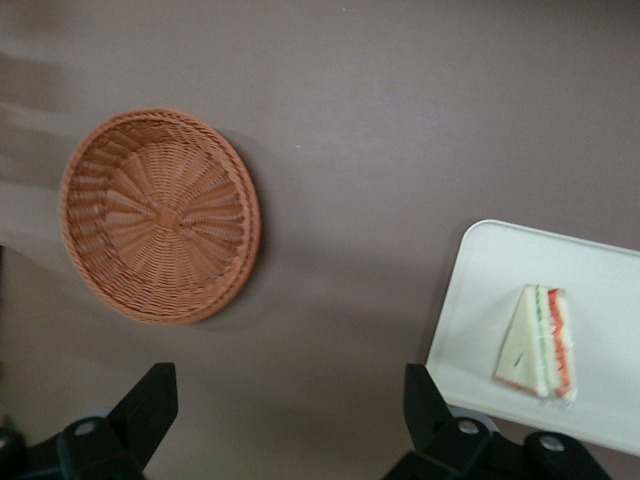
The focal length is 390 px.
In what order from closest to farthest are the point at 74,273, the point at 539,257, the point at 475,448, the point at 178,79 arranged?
1. the point at 475,448
2. the point at 539,257
3. the point at 178,79
4. the point at 74,273

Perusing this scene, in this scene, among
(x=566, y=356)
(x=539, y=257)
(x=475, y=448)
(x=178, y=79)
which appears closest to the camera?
(x=475, y=448)

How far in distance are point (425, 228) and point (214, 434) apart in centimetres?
46.2

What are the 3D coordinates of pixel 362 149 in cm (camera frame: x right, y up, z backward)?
(5.3, 12.8, -52.1)

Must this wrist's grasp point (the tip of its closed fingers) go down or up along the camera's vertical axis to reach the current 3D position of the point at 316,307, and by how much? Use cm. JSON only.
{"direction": "down", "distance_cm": 3.8}

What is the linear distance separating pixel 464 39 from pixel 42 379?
32.73 inches

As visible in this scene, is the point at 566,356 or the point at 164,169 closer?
the point at 566,356

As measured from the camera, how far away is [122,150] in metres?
0.544

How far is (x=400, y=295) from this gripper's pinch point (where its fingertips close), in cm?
39.9

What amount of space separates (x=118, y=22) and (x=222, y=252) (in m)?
0.355

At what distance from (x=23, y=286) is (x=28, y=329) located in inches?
2.90

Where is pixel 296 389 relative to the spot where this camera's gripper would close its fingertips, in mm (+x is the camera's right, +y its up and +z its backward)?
(-28, -166, -424)

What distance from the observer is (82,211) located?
21.87 inches

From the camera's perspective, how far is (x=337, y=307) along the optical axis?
1.834 ft

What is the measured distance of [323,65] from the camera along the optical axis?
0.511m

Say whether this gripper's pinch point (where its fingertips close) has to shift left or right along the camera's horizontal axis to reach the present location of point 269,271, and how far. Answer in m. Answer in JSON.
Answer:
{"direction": "left", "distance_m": 0.065}

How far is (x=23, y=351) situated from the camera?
2.137 feet

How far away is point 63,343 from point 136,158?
0.340 meters

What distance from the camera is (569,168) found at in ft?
1.599

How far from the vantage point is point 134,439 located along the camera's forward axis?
11.6 centimetres

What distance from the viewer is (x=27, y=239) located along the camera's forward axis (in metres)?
0.618

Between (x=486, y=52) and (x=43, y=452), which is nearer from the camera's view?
(x=43, y=452)

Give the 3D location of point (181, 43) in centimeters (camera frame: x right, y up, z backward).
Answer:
(-19.6, 28.0, -53.4)

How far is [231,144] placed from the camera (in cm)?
54.4

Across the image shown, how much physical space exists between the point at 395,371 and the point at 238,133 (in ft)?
1.332

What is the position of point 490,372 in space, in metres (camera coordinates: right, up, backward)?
(0.235, -0.178, -0.540)

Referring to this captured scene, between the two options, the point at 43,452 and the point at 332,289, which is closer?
the point at 43,452
